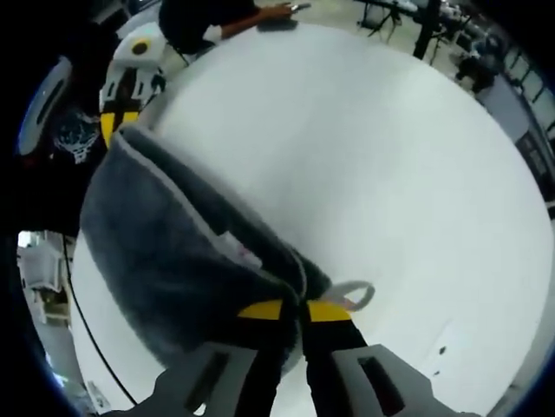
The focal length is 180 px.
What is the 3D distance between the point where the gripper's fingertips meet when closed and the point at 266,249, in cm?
4.2

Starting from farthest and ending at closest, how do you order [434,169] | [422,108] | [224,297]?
[422,108] > [434,169] > [224,297]

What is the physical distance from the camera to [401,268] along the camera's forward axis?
5.08 inches

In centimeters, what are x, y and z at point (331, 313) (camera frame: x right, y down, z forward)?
(2.3, 5.2, 8.9)

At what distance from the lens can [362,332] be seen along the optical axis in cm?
12.0

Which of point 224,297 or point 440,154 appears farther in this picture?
point 440,154

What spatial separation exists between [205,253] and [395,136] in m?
0.214

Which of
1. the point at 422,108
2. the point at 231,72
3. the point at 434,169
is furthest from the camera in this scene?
the point at 231,72

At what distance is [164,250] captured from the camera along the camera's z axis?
13.5cm

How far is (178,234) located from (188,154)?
0.095 meters

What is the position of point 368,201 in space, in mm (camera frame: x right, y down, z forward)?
(67, -13, 145)

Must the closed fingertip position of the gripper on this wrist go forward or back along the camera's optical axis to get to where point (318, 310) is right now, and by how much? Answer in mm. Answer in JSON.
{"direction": "back", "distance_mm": 36}

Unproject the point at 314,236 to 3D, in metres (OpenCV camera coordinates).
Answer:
(0.020, 0.015, 0.143)

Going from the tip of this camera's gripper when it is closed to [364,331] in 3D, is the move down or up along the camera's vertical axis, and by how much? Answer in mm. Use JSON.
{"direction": "down", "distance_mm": 38}

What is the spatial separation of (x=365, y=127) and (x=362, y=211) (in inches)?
3.67

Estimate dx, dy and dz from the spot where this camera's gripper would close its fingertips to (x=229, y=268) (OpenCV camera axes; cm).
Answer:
(-5.5, -1.7, 0.1)

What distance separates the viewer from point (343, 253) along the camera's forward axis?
0.137 meters

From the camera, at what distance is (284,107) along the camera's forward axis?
17.9cm

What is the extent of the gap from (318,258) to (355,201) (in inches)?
2.21

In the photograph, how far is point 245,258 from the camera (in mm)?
132

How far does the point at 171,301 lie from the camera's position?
12.2 centimetres

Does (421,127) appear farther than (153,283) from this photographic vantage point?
Yes

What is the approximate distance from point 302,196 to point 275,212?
2.6 cm

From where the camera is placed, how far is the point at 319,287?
0.414 ft

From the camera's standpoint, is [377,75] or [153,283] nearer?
[153,283]

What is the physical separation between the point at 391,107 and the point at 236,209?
0.212 meters

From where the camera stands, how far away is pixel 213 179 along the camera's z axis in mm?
164
